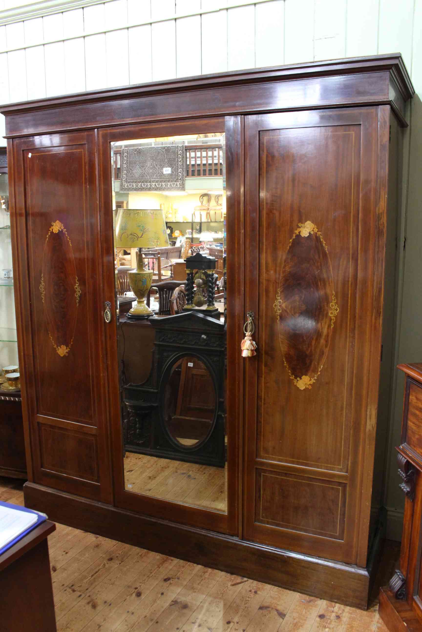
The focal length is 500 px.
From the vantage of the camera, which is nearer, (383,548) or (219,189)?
(219,189)

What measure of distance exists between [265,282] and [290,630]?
130cm

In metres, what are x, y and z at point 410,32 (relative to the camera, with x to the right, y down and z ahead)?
(0.82, -1.16, 2.06)

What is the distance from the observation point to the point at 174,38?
2.48m

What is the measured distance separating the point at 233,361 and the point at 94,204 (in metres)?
0.90

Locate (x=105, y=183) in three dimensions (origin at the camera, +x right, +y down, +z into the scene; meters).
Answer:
(-0.45, -0.56, 2.14)

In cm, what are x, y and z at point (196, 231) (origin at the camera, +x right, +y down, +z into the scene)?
(-6, -34, 204)

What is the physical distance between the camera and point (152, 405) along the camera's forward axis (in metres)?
2.27

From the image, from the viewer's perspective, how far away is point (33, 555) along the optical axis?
1.39 metres

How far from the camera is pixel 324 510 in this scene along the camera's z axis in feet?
6.53

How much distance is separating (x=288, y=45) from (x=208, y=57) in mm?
401

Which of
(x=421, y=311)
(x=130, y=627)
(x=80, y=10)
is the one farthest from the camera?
(x=80, y=10)

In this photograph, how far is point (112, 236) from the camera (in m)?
2.17

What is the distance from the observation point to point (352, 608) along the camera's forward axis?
1.98 meters

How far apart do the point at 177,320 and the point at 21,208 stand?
926 mm

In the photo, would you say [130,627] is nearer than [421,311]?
Yes

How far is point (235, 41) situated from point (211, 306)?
4.19ft

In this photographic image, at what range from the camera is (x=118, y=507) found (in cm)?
239

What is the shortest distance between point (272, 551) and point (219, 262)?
1.21 m

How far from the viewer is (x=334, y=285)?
6.06 feet

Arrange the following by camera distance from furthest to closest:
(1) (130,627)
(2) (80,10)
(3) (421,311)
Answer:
(2) (80,10) > (3) (421,311) > (1) (130,627)

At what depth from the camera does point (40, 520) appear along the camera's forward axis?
1446 millimetres
